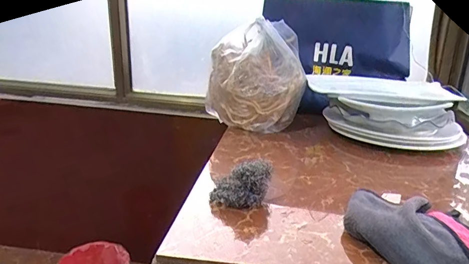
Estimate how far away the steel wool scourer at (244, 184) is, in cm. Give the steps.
Opposite edges: (209, 193), (266, 193)
Physical size ~ 7.7 cm
Size in pixels = 266 - 209 = 57 px
Focal length ~ 380 px
Distance from the camera = focal length * physical size / size in pixels = 380 * 7.7 / 57 = 51.3 cm
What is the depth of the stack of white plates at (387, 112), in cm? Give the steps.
Opposite edges: (310, 88), (465, 100)
Physical size ~ 34.4 cm
Size in pixels = sqrt((465 - 310)**2 + (100 - 88)**2) = 155 px
Distance from the camera = focal length * physical size / size in pixels = 380 * 34.4 / 155 = 84.3 cm
